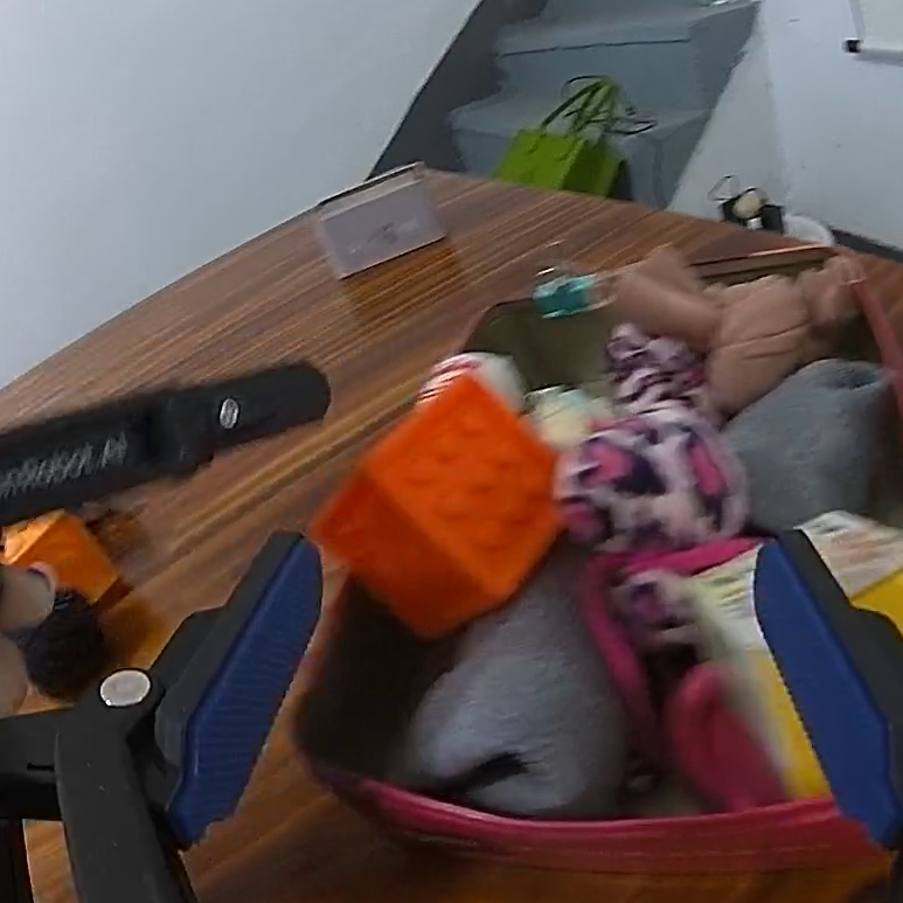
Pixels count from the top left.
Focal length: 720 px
Centring the grey fuzzy toy at (806, 443) horizontally in the frame: does it need to travel right or left?
left
does moving the small grey box at (377, 222) to the orange embossed cube at (443, 516) mean bringing it closer to the camera or farther from the camera?
closer
Consider the grey fuzzy toy at (806, 443). Is the orange embossed cube at (443, 516) to its right or its left in the image?
left
Which vertical direction in the frame gets the small grey box at (377, 222) over to the orange embossed cube at (443, 516)?
down
